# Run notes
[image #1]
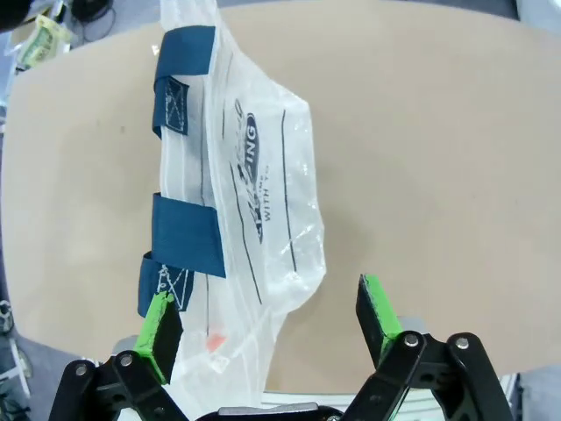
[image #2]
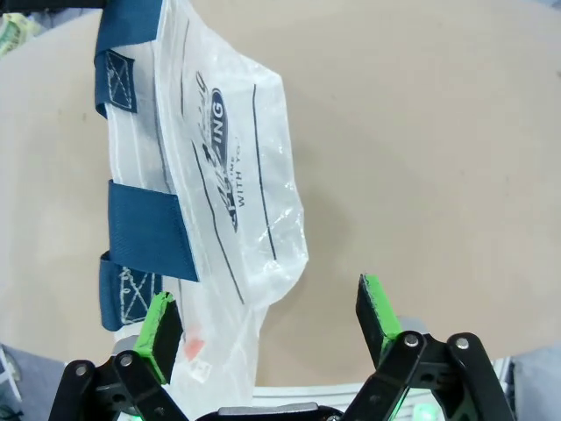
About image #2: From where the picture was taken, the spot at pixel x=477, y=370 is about 0.07 m away.
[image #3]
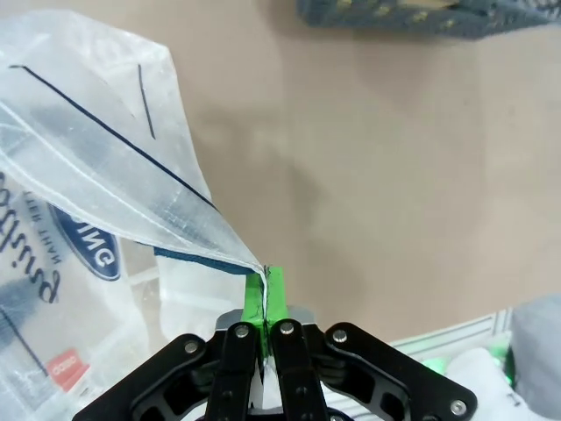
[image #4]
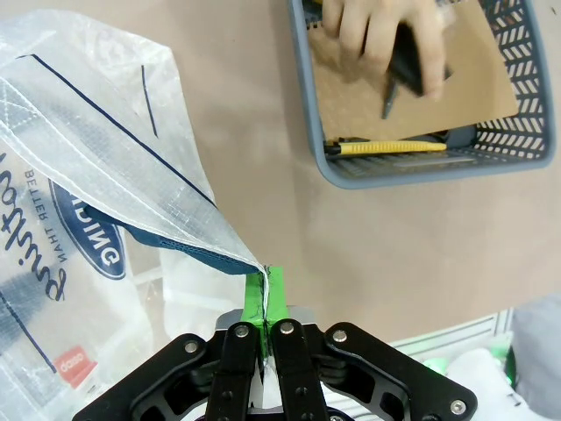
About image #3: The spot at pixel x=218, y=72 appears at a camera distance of 0.31 m.
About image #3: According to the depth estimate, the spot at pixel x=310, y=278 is 0.36 m from the camera.
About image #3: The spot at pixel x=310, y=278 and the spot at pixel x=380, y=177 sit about 0.14 m from each other.
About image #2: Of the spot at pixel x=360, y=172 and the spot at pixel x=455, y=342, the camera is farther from the spot at pixel x=360, y=172.
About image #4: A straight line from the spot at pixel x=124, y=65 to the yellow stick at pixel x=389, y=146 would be 0.30 m long.
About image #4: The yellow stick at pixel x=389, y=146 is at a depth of 0.30 m.
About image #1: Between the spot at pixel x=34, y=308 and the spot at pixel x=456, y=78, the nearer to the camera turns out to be the spot at pixel x=456, y=78.
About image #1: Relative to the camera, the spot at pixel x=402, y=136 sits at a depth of 0.41 m.
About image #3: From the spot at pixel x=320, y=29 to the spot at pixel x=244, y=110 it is 0.12 m.
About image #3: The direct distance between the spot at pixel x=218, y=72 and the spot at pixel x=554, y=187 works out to 0.49 m.
